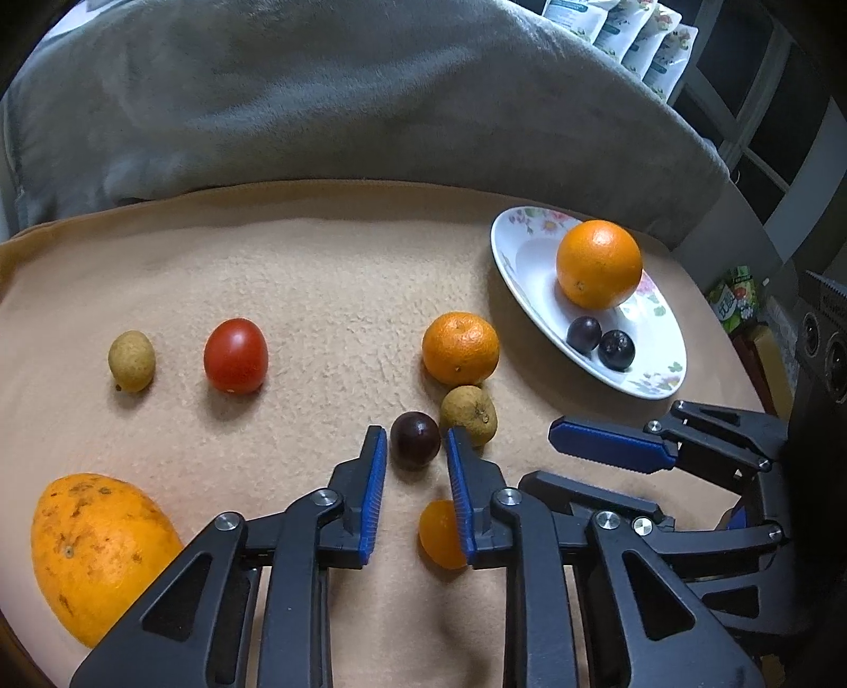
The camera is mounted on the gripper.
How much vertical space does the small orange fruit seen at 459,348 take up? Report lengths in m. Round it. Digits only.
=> 0.03
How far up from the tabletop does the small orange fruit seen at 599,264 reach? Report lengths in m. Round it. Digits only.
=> 0.06
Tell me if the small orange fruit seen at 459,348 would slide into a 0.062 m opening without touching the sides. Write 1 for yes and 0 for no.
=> 1
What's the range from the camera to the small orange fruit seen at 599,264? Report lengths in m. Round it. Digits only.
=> 0.18
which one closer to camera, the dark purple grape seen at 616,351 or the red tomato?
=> red tomato
